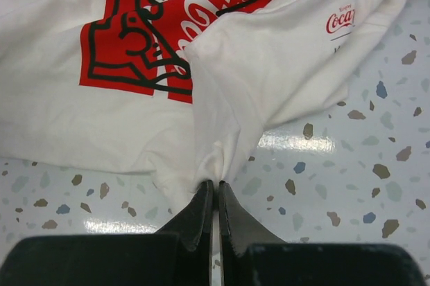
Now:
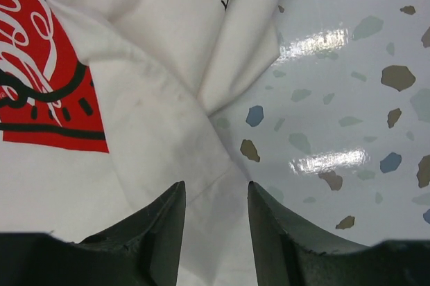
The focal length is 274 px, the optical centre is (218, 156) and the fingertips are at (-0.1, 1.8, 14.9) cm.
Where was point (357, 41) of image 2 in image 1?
[364, 146]
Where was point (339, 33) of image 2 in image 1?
[357, 138]
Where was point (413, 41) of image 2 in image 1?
[392, 155]
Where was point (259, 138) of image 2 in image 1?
[298, 181]
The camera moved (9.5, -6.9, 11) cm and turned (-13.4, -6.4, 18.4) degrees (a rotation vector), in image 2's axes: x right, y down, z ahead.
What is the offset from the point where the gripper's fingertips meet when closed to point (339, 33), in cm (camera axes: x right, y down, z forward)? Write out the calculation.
Match in image 1: (357, 138)
Lens distortion: small
Corrected for the turn = (357, 138) rotated by (13.4, 6.4, -18.4) degrees = (383, 13)
Shift in x = 383 - 339 = 44 px
Pixels from centre = 383 - 218 = 165 px
Depth = (focal length * move right - pixels from centre * move ahead) / shift = (274 * 9.5 - 165 * 11) / 44 = (2603 - 1815) / 44 = 788 / 44 = 17.9 cm
Right of the camera: about 8.0 cm
Down from the camera: about -8.2 cm
From the fingertips = (right, down, depth) - fingertips = (8.0, -8.2, 17.9) - (-0.1, 1.8, 14.9) = (8.1, -10.0, 3.0) cm
Would closing now pinch that exact spot? no
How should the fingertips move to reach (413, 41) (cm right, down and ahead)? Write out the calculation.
Match in image 1: (392, 155)
Lens distortion: small
Corrected for the turn = (392, 155) rotated by (13.4, 6.4, -18.4) degrees = (428, 19)
Shift in y = 19 - 41 = -22 px
Pixels from centre = 19 - 156 = -137 px
Depth = (focal length * move down - pixels from centre * move ahead) / shift = (274 * (-6.9) - (-137) * 11) / (-22) = (-1890.6 - (-1507)) / (-22) = -383.6 / (-22) = 17.4 cm
Right of the camera: about 12.6 cm
Down from the camera: about -7.4 cm
From the fingertips = (right, down, depth) - fingertips = (12.6, -7.4, 17.4) - (-0.1, 1.8, 14.9) = (12.7, -9.2, 2.5) cm
Would closing now pinch that exact spot? no
